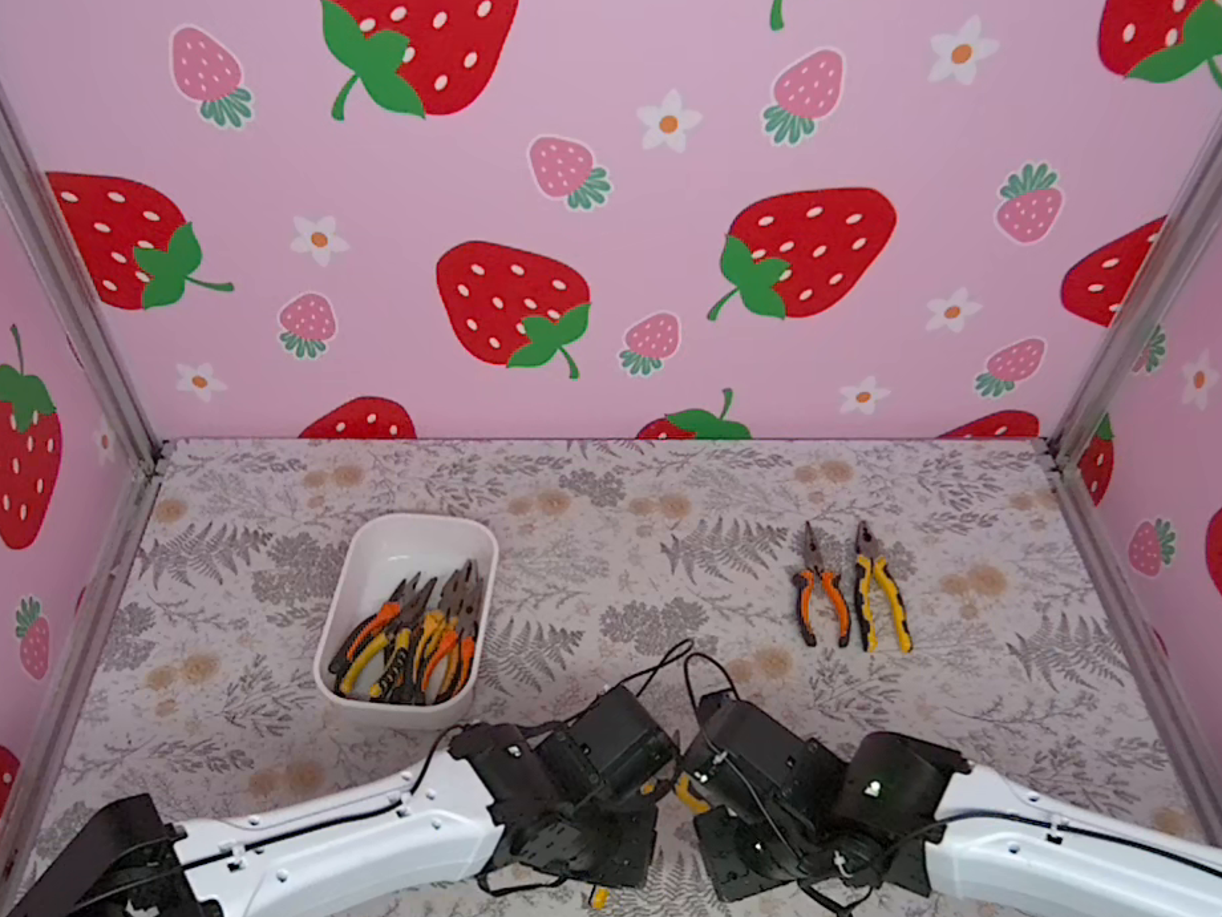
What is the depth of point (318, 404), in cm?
122.2
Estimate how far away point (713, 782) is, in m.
0.62
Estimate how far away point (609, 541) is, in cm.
113.7
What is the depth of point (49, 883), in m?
0.46
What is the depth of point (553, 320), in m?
1.14
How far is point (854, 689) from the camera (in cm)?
101.6
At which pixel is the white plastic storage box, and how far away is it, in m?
(380, 553), 1.079 m
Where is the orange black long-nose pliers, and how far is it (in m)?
(816, 572), 1.094 m
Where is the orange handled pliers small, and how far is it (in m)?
(457, 631), 1.018 m
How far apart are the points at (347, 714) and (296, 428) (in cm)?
43.5
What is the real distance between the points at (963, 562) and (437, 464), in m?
0.64
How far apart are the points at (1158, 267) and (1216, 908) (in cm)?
83.0
